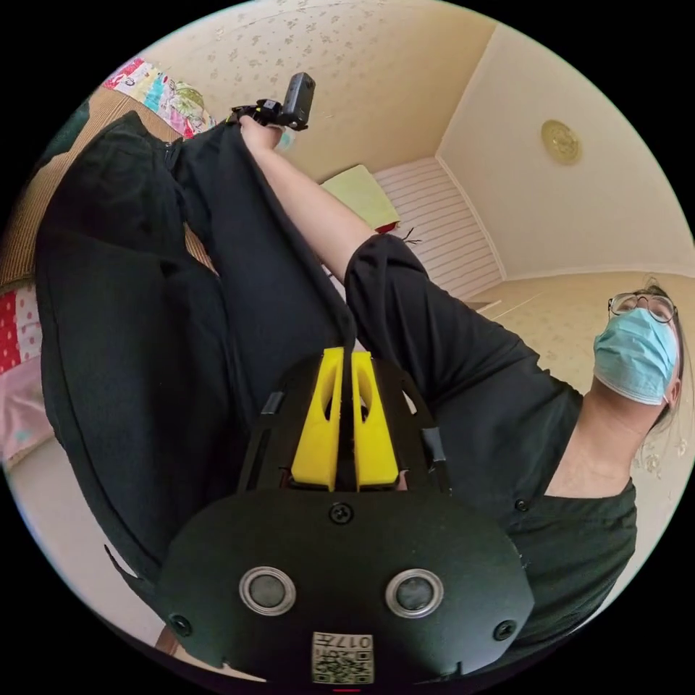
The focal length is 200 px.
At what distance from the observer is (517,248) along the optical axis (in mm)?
2602

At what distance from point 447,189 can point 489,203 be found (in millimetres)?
903

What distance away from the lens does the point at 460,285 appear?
11.498 feet

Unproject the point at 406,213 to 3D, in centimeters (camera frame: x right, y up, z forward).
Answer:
(99.9, 257.9, 313.7)

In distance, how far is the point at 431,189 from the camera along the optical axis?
9.740 feet

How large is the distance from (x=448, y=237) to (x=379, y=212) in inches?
56.76

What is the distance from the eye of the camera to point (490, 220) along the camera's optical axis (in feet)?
9.271

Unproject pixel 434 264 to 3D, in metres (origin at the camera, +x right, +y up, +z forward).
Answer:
(1.544, 1.683, 3.409)

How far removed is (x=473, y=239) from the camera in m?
3.222

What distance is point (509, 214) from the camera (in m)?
2.299

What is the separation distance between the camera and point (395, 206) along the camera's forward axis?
10.180 ft

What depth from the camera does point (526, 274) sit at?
2693mm

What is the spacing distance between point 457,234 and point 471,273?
79.8cm

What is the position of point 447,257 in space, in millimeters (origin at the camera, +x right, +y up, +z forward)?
(1800, 1845, 3362)

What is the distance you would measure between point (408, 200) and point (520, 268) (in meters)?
2.435

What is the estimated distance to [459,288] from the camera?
3526mm

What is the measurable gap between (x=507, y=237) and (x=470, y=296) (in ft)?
4.559
